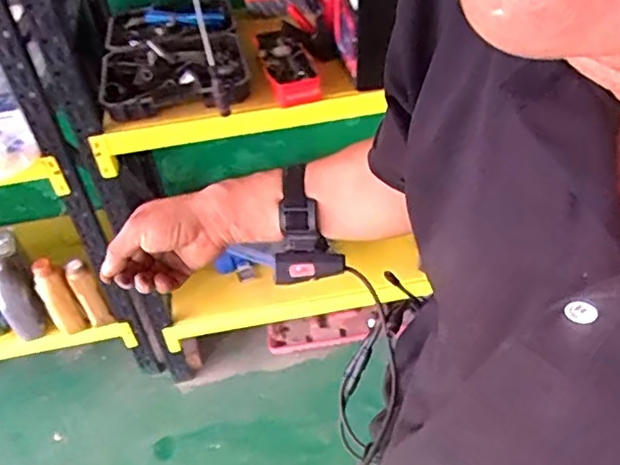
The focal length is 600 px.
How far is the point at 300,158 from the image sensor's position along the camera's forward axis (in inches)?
77.09

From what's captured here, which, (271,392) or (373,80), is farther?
(271,392)

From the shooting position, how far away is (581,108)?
0.209m

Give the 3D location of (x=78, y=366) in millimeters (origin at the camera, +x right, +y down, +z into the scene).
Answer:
(-658, 382, 1704)

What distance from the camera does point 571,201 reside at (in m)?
0.231

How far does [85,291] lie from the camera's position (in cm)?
145.3

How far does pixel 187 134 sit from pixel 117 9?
0.491 metres

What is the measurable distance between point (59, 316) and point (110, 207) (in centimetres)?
39.3

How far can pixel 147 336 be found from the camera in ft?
5.436

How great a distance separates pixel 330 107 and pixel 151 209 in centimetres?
70.8

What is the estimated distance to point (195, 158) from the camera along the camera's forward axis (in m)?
1.780

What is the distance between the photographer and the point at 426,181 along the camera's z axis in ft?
1.132

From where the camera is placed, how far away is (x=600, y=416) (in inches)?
10.10

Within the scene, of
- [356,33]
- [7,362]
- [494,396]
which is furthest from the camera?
[7,362]

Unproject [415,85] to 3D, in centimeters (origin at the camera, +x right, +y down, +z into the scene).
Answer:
(6.5, -9.1, 37.3)

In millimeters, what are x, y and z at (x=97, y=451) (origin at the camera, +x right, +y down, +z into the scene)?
(-555, 571, 1563)

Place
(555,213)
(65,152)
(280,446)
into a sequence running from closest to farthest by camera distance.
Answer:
(555,213), (65,152), (280,446)

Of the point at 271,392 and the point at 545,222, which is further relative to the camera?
the point at 271,392

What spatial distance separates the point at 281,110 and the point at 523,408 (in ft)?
3.113

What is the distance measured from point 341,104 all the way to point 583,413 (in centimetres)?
100.6

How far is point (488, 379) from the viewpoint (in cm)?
30.0

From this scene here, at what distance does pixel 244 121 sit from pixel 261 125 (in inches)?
1.79
